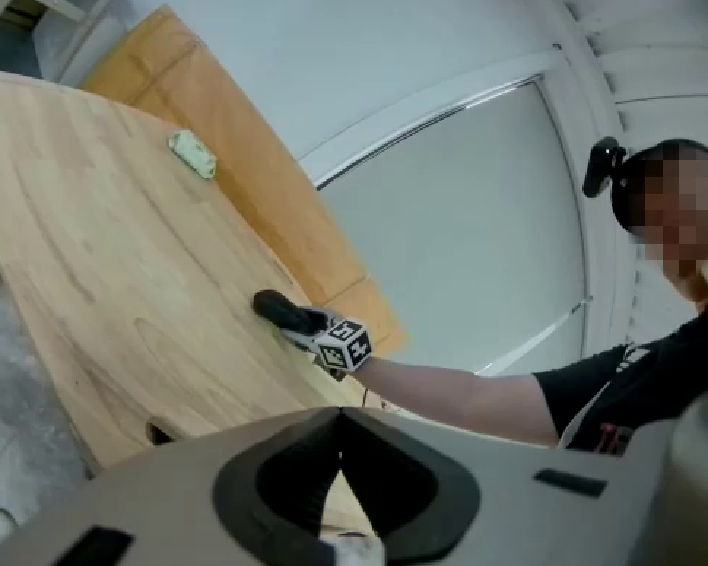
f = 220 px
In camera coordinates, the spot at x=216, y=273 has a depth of 40.6cm.
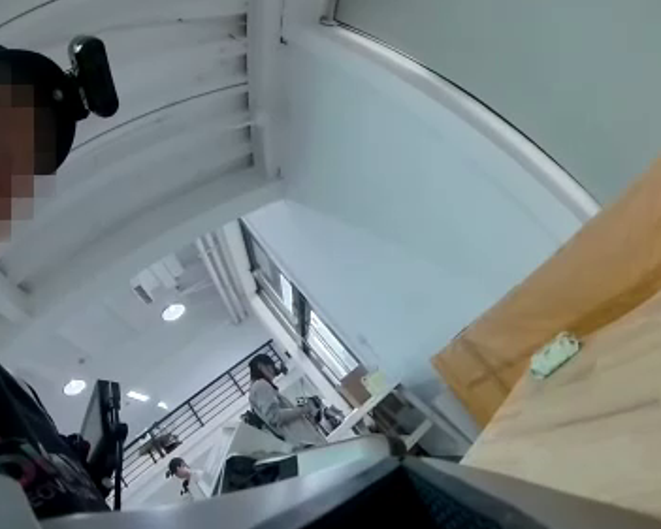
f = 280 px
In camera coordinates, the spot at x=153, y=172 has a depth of 179.9cm.
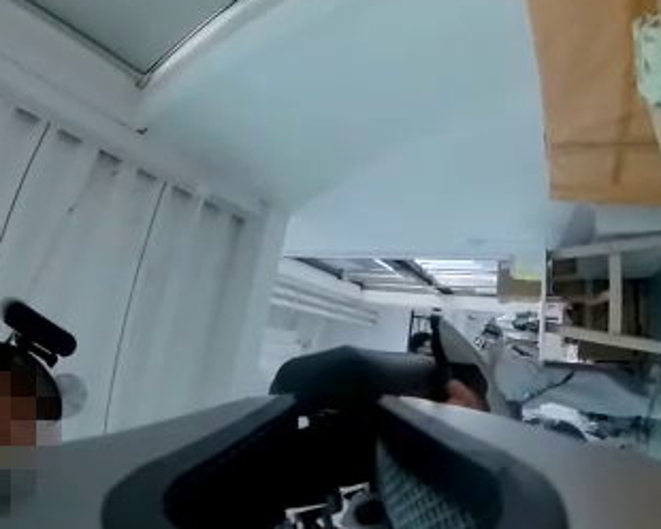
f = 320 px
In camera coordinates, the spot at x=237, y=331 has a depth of 207.7cm.
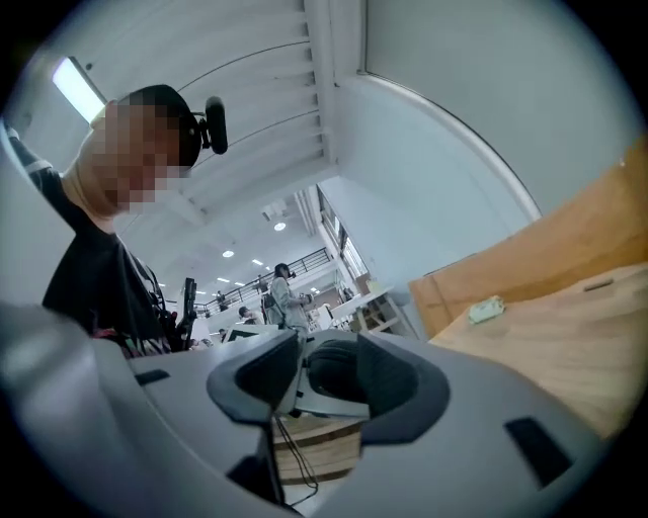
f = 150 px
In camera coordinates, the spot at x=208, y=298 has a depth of 352.1cm.
